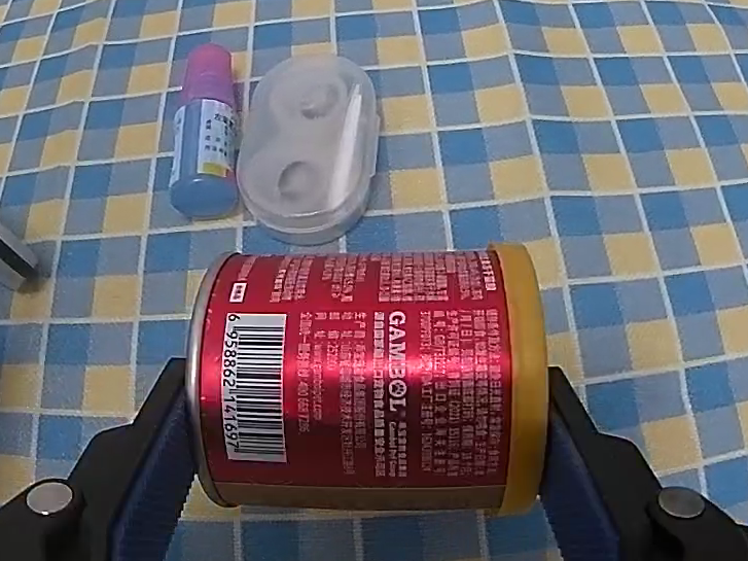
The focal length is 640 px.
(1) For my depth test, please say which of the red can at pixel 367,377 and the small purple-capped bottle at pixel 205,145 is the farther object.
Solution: The small purple-capped bottle
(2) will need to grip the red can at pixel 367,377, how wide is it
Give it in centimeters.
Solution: ~5.6 cm
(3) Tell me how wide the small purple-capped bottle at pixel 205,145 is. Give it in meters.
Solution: ~0.019 m
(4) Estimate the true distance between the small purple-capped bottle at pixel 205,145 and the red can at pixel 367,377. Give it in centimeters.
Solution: ~9.7 cm
